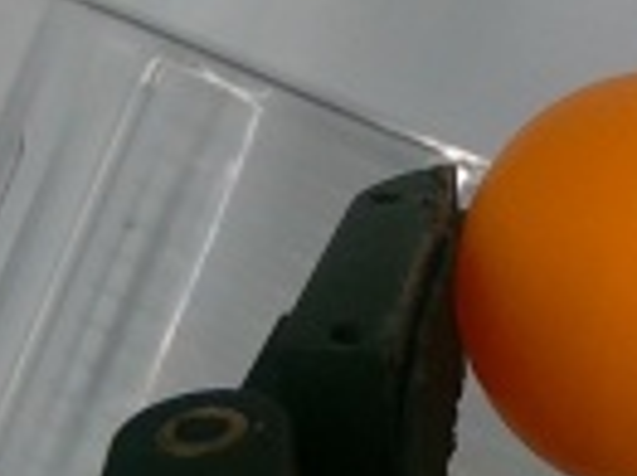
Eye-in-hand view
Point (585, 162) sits 78 millimeters from the camera.
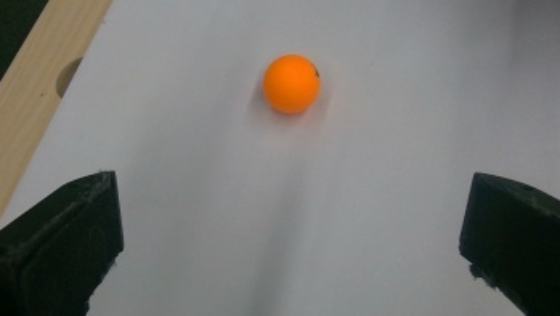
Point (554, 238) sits 63 millimeters from the camera.
